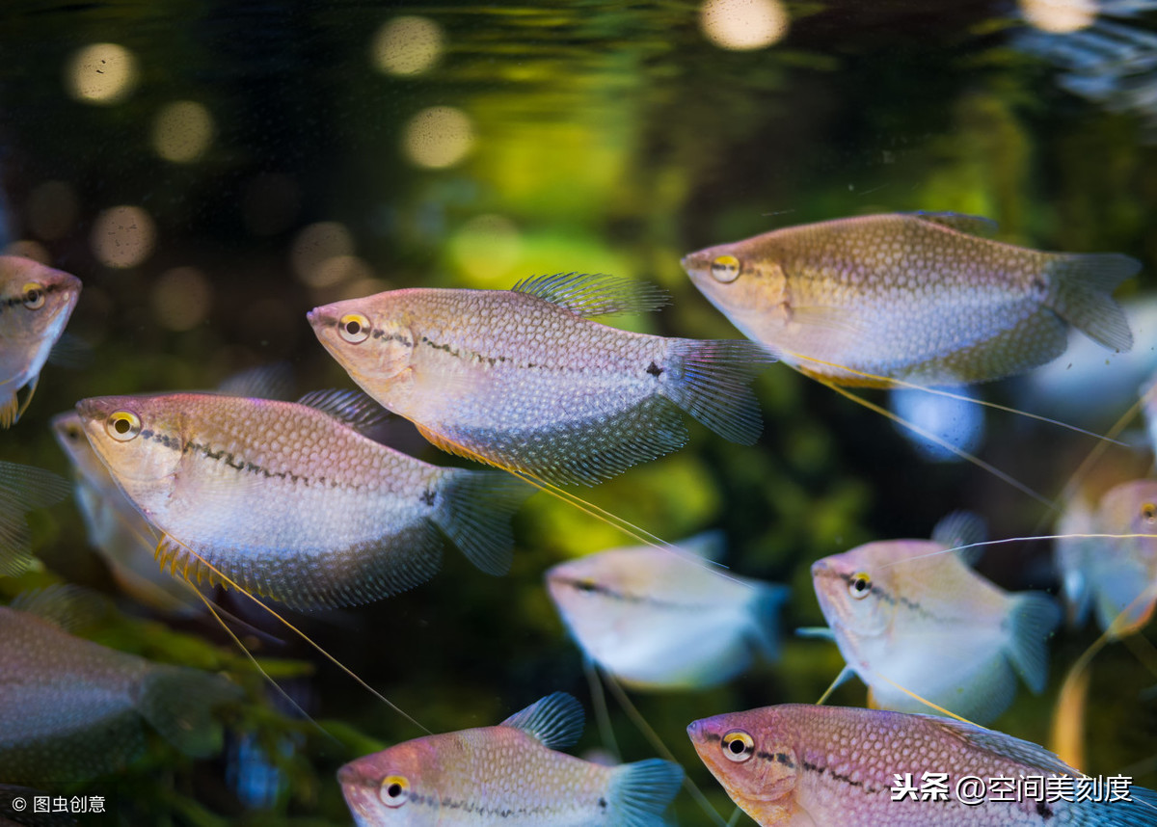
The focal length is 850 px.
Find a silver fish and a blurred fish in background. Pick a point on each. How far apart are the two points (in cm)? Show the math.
Silver fish: at (295, 496), depth ≈ 19.2 cm
Blurred fish in background: at (933, 624), depth ≈ 21.0 cm
Gap across the image ≈ 15.5 cm
Depth gap = 21.0 - 19.2 = 1.8 cm
Total distance = √(gap across the image² + depth gap²) = √(15.5² + 1.8²) = 15.6 cm
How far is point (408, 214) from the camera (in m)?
0.214
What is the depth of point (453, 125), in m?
0.218
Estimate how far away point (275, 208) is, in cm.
21.4
